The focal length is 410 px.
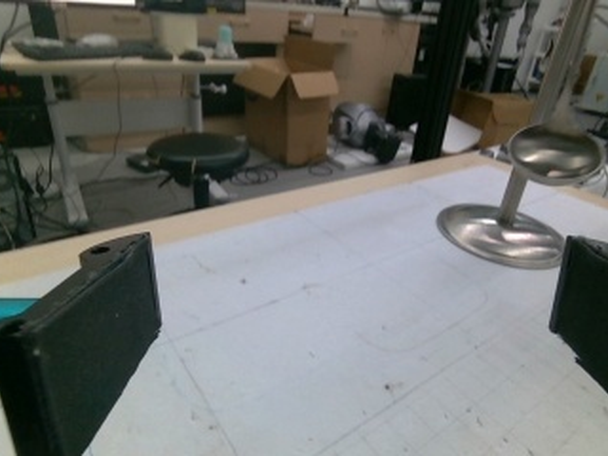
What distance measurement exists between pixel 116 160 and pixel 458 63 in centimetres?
166.0

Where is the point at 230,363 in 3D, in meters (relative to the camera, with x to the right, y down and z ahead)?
(-0.050, 0.094, 0.287)

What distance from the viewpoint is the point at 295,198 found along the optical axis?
55.7 cm

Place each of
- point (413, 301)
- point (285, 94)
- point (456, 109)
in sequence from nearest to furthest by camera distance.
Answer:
1. point (413, 301)
2. point (285, 94)
3. point (456, 109)

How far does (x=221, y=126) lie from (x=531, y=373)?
271.4cm

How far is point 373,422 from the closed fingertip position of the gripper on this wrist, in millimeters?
181

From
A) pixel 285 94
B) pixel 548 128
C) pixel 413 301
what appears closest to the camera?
pixel 413 301

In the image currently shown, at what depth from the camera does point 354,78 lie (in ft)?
10.34

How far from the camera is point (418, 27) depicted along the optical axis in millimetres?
3342

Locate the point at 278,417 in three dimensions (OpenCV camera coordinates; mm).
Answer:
(-16, 116, 252)

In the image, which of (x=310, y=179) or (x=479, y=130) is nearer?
(x=310, y=179)

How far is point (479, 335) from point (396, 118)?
3312 millimetres

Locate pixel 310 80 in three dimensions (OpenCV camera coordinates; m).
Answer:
(0.038, -0.797, 2.232)

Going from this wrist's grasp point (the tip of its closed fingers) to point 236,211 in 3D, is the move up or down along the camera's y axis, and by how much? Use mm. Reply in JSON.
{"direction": "up", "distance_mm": 27}

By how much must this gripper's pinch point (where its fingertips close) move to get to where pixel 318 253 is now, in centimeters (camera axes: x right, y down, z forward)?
(0.2, 1.8, 30.5)

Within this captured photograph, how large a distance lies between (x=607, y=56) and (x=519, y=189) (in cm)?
454.7

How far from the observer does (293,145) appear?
7.898 ft

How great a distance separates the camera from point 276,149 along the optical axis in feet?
8.18

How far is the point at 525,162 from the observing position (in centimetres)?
41.4

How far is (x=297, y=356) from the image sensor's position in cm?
29.6

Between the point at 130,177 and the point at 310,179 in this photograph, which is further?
the point at 310,179

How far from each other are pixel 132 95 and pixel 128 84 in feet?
0.18

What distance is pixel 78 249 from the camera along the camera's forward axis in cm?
40.5

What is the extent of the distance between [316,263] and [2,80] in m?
2.59

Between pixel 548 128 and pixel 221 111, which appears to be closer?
pixel 548 128

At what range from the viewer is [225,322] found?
32.3 centimetres

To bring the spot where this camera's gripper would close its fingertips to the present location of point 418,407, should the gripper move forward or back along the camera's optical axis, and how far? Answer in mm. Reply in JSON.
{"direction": "forward", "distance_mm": 150}
